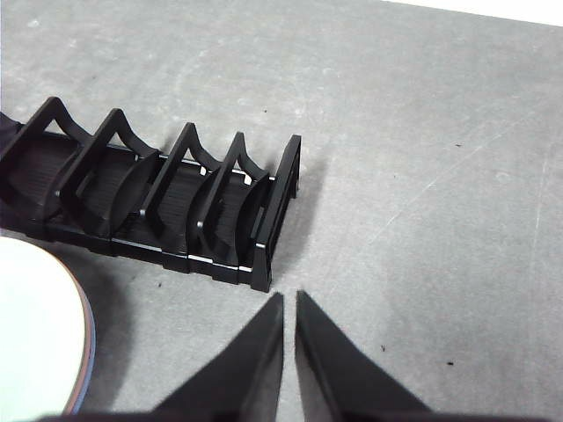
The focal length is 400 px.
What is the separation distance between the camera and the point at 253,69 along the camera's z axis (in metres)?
0.52

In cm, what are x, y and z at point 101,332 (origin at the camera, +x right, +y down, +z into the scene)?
(-15.1, 10.0, 32.3)

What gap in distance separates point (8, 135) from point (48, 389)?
243 millimetres

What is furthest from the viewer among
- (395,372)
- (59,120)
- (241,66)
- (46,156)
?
(241,66)

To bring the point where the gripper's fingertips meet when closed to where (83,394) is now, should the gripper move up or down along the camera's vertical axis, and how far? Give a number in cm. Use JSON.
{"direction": "down", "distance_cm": 9.9}

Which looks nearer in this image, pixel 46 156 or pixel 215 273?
pixel 215 273

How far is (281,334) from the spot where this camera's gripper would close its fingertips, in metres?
0.02

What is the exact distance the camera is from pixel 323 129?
0.46 meters

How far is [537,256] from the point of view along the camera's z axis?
1.221 feet

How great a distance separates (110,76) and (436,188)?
1.365 feet

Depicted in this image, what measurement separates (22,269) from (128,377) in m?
0.13

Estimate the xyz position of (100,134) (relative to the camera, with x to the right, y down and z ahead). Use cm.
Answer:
(-16.1, -6.4, 34.3)

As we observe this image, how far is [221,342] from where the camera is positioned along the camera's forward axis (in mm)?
320

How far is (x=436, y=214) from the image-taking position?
39.7 cm

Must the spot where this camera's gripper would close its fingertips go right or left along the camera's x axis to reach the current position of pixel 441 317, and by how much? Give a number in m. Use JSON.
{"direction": "right", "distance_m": 0.128}

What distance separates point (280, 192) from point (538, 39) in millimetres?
514

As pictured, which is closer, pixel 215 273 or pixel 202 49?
pixel 215 273

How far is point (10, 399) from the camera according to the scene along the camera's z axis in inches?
11.30

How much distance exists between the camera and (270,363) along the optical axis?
90 millimetres

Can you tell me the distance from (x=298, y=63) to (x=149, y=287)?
13.71 inches

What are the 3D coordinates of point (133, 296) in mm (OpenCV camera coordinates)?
(-133, 75, 340)

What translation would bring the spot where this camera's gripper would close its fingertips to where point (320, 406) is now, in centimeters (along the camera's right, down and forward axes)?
(0.5, 1.0, -4.4)

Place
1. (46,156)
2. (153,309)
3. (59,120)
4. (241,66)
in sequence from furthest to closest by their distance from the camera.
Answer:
(241,66) → (46,156) → (59,120) → (153,309)

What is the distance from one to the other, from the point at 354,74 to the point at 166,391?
16.63 inches

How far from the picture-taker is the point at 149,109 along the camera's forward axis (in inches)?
18.54

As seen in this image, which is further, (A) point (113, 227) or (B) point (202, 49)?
(B) point (202, 49)

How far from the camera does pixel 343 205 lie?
40.1 centimetres
